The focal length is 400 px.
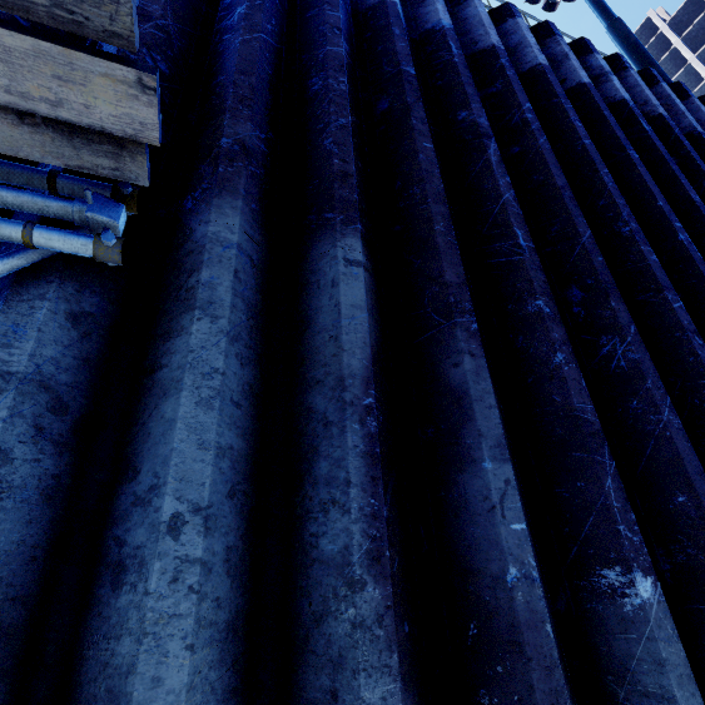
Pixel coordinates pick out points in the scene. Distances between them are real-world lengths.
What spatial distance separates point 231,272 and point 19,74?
0.70 metres

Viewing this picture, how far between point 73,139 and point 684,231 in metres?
3.60

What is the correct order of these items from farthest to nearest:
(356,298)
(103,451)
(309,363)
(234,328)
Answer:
(356,298)
(309,363)
(234,328)
(103,451)

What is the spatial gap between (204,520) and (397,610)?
1.87 ft

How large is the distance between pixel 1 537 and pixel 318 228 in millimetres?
1459

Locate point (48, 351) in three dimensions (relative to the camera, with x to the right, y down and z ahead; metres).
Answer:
(-0.85, 0.00, 1.08)

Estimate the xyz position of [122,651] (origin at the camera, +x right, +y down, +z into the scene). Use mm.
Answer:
(-508, 658, 833)

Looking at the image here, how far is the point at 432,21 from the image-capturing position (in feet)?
11.3

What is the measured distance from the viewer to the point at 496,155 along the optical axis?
253 centimetres

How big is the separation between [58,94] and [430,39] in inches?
131

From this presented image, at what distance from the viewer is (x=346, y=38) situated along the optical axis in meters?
2.74

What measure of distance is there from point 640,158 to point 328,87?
299 cm

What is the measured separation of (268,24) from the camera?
8.04 ft

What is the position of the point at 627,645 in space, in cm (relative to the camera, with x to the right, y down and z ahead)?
(87, 94, 129)

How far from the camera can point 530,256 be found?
2.11m

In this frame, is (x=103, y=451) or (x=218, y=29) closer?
(x=103, y=451)

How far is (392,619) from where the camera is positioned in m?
1.03

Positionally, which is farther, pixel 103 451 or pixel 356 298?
pixel 356 298

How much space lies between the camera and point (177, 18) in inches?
85.8

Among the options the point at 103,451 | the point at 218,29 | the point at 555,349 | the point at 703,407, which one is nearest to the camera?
the point at 103,451

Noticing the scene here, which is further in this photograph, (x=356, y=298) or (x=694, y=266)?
(x=694, y=266)

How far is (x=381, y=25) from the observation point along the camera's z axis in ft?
9.98

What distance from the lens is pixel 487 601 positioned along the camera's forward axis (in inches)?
47.2
